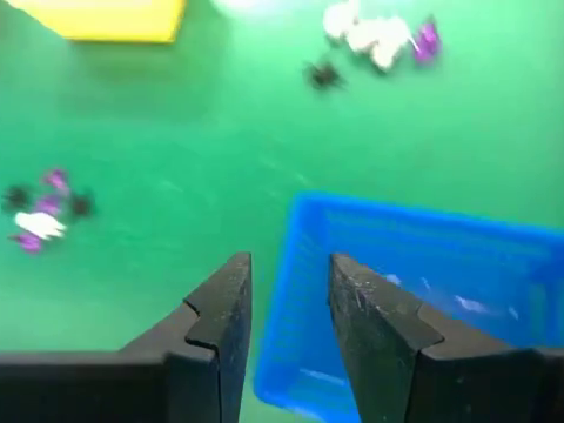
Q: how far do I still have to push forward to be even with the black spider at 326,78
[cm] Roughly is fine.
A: 23 cm from the fingertips.
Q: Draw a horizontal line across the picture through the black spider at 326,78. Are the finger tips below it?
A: Yes.
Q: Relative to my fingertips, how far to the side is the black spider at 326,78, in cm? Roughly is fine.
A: Something like 4 cm to the right.
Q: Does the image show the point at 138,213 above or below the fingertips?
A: In the image, the point at 138,213 is above the fingertips.
